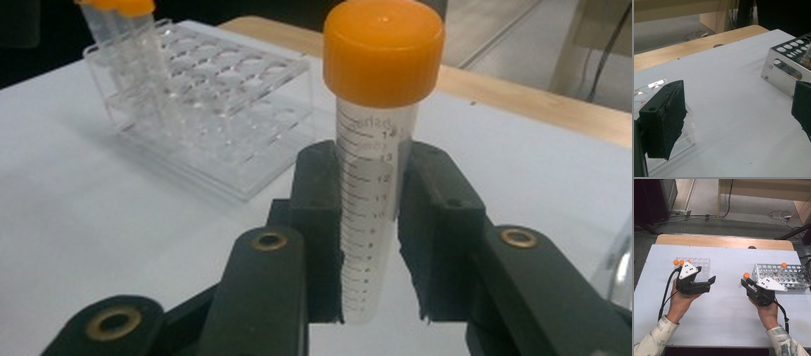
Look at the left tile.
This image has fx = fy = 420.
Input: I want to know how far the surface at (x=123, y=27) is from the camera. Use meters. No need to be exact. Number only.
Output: 0.28
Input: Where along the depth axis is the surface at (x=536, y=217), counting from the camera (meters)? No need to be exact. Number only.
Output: 0.27
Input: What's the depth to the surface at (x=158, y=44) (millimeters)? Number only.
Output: 280
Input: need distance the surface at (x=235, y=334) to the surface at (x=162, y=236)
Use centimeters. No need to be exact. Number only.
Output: 24
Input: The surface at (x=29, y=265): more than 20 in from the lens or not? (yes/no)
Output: no
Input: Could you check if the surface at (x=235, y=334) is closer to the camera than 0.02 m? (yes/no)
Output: no
